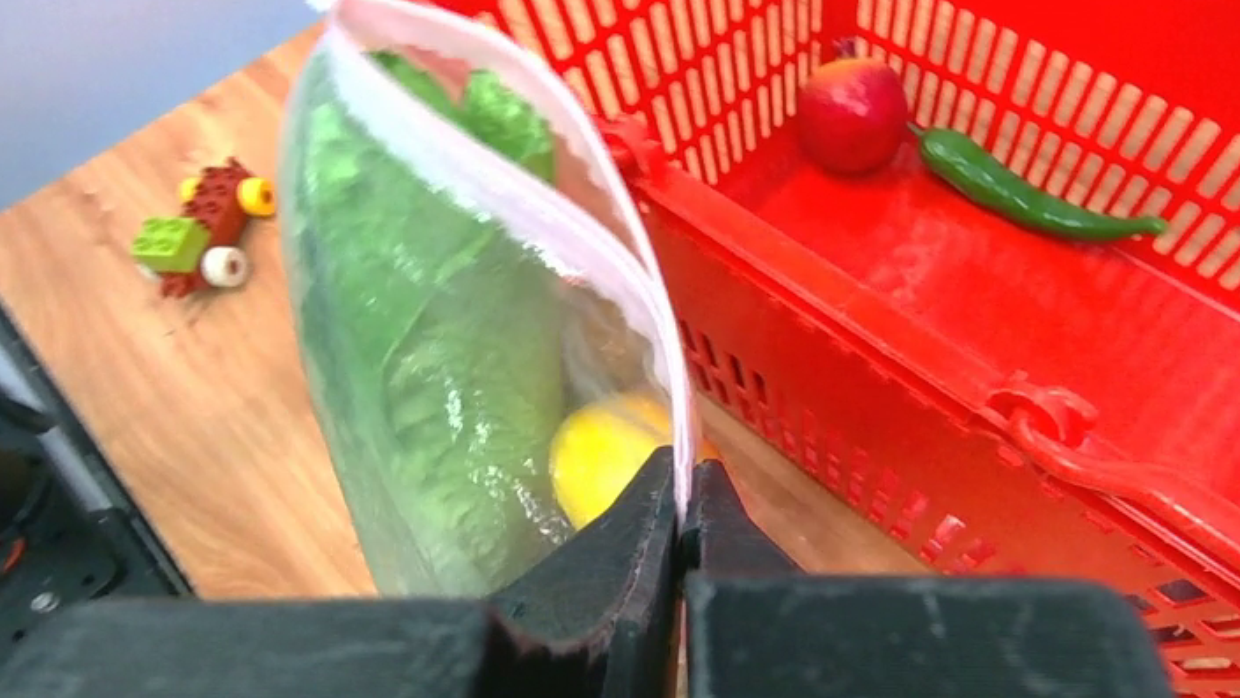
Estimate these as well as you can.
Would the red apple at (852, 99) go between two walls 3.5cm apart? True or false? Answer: false
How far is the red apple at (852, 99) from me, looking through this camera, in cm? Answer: 48.0cm
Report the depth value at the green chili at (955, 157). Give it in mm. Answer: 497mm
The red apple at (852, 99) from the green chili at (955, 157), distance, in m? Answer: 0.080m
